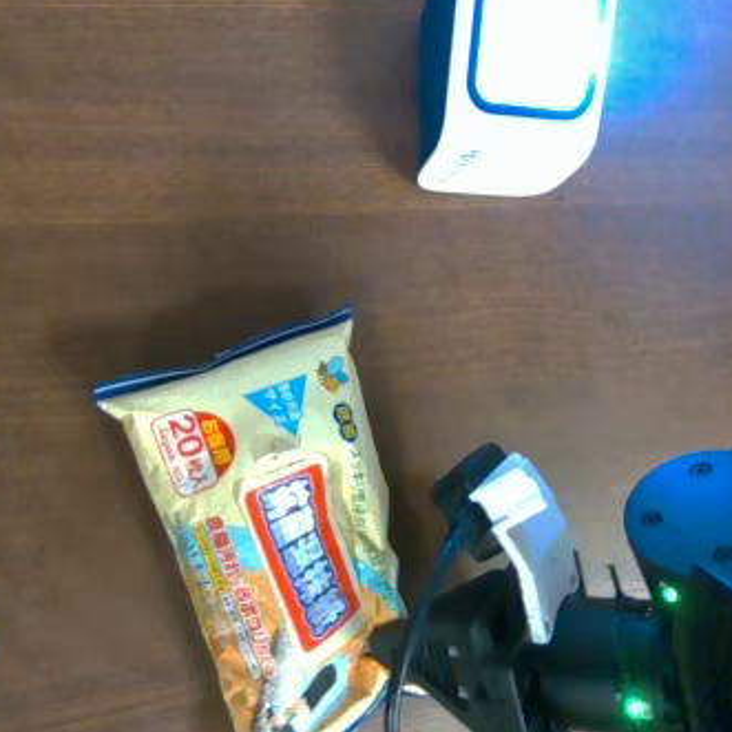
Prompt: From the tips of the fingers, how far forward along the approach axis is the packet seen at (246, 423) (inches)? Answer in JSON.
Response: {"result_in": 9.2}

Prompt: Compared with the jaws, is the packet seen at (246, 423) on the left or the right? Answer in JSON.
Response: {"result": "left"}

